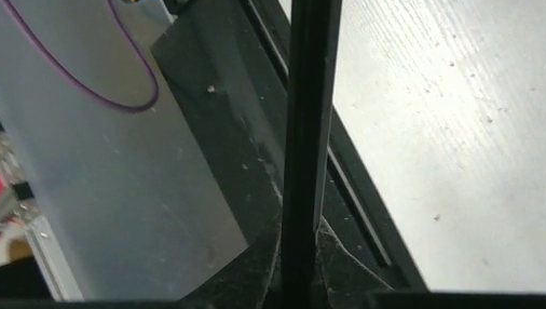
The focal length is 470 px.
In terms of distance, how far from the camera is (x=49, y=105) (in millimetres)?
690

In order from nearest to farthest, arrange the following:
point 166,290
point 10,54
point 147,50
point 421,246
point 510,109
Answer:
1. point 510,109
2. point 421,246
3. point 147,50
4. point 166,290
5. point 10,54

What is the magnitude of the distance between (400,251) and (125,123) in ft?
1.212

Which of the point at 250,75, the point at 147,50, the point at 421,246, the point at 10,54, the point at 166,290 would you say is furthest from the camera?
the point at 10,54

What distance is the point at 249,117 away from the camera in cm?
47.1

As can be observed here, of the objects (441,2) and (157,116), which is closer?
(441,2)

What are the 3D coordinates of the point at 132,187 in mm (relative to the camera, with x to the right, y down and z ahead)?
(-178, 42, 608)

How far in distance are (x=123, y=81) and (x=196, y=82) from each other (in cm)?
12.5

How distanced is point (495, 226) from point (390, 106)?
0.126 metres

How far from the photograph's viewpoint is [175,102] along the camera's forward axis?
20.91 inches

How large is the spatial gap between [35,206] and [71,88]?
0.239 meters

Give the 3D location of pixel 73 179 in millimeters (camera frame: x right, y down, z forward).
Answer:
(-283, 37, 689)

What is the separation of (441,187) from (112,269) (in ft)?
1.611

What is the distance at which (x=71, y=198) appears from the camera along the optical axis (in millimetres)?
701

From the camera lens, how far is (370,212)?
41.3 centimetres

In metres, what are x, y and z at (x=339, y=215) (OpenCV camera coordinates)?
(0.062, 0.057, 0.433)

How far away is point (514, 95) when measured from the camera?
326 millimetres

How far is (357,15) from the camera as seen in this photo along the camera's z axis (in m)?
0.386

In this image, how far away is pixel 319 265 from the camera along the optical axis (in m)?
0.095

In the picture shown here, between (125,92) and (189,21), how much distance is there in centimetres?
13.9

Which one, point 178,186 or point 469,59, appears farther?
point 178,186

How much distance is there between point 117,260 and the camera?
663 millimetres
